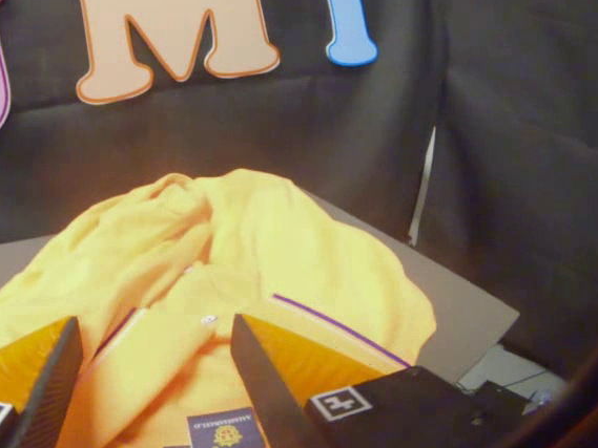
### Find the distance between point 130,113 and the camera.
a. 0.429 m
b. 0.221 m
a

### Estimate the camera's range to point 285,14.
a. 0.482 m
b. 1.031 m
a

### distance from camera to point 64,363?
a. 0.156 m
b. 0.092 m
b

